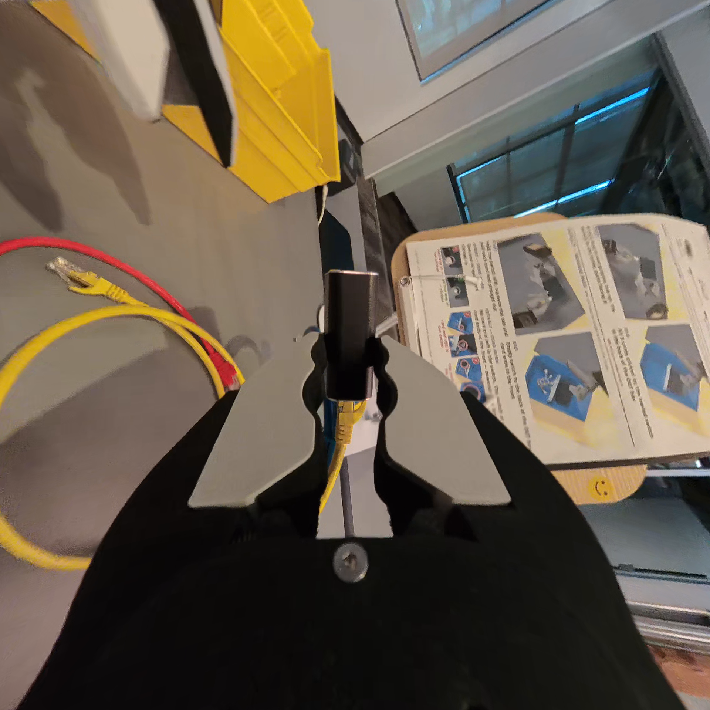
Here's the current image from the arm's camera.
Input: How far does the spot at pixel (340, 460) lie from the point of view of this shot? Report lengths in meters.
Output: ~0.154 meters.
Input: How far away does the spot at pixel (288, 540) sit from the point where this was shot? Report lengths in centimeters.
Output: ~5.3 centimeters.
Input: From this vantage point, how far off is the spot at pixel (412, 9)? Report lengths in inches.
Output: ~88.2 inches.
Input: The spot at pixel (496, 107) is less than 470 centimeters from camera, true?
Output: Yep.
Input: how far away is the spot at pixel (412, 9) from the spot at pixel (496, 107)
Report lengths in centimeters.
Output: ~97.9 centimeters.
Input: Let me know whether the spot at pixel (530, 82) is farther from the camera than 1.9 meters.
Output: Yep.
